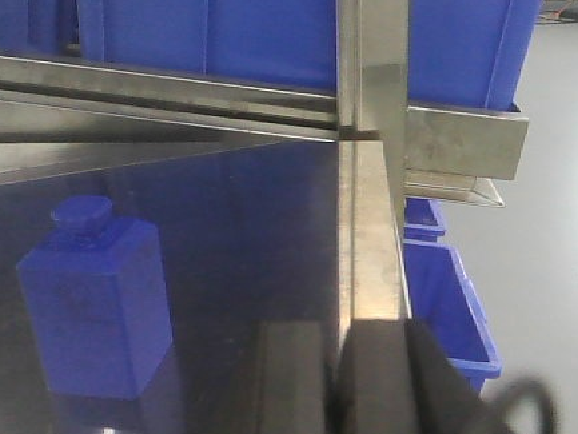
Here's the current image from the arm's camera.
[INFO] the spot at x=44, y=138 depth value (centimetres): 62.4
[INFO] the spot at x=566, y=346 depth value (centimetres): 144.3
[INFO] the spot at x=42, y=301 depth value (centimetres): 29.8
